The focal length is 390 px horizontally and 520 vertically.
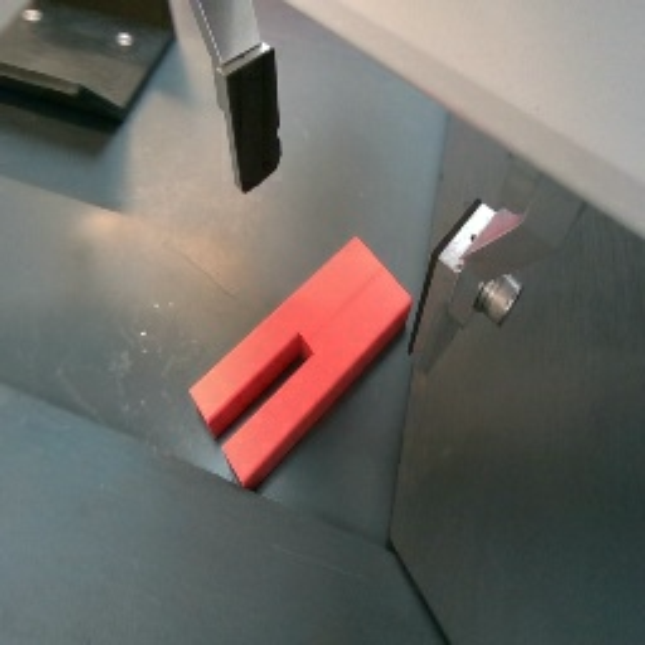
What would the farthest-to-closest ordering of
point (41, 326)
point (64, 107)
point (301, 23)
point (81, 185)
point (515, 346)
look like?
1. point (301, 23)
2. point (64, 107)
3. point (81, 185)
4. point (41, 326)
5. point (515, 346)

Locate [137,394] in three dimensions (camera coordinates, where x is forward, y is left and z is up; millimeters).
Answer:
(184, 83, -25)

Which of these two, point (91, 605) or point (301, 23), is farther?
point (301, 23)

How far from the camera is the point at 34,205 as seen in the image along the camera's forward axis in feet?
0.75

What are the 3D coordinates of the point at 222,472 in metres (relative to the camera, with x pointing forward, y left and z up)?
(0.170, 0.040, -0.049)

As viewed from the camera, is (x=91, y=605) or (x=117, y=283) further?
(x=117, y=283)

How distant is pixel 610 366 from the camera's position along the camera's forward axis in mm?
119

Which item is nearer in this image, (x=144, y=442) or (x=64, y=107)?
(x=144, y=442)

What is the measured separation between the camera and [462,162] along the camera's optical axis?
221 mm

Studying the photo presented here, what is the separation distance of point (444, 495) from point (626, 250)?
8.7cm

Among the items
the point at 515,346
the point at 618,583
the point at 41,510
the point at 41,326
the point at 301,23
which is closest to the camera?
the point at 618,583

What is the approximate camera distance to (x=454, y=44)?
0.223 feet

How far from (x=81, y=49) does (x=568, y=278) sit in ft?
1.05

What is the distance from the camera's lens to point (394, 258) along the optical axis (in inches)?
8.54

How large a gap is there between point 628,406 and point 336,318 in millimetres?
109

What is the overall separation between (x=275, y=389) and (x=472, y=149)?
0.15 meters

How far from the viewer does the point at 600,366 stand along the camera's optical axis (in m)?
0.12

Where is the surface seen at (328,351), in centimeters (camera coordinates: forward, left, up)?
(17.7, -0.6, -1.0)

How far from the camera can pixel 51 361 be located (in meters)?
0.19

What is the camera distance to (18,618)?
98 mm

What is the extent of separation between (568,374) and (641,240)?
41mm

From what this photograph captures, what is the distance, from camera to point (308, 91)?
10.73 inches

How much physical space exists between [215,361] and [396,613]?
114mm
